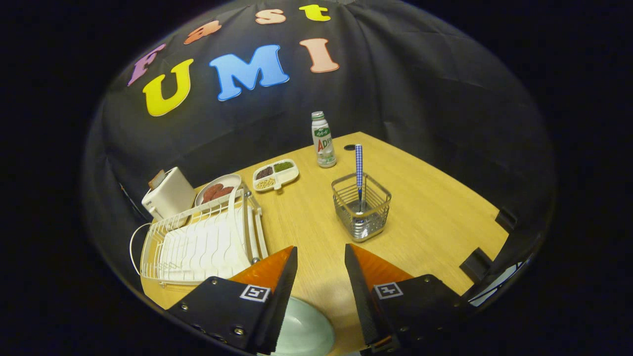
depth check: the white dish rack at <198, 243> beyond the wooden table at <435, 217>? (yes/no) Yes.
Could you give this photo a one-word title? Tabletop
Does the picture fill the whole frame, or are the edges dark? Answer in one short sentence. The edges are dark, with the scene showing inside a rounded fisheye view.
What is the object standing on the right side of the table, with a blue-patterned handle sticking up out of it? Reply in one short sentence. It is a metal wire basket.
